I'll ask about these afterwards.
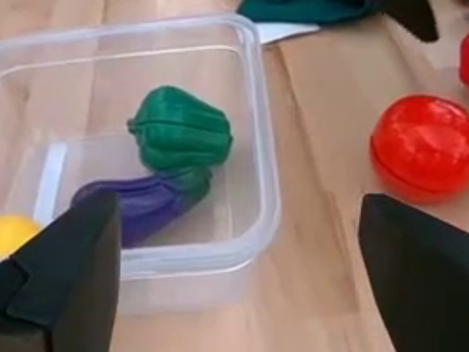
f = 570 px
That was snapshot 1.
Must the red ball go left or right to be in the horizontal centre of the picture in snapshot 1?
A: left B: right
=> A
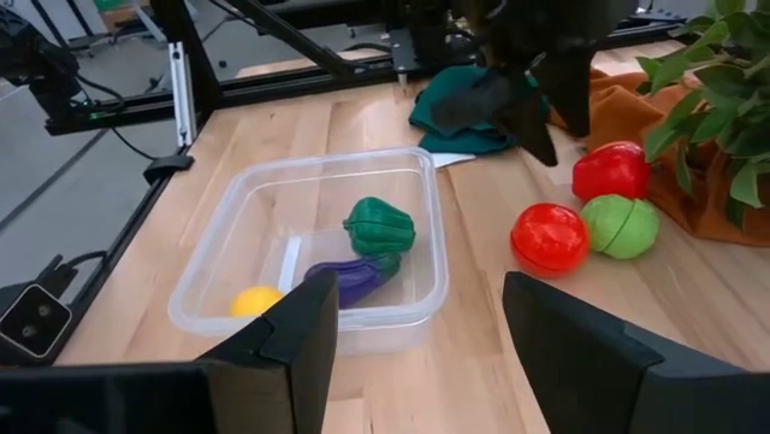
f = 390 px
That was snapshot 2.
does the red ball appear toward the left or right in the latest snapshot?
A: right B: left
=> A
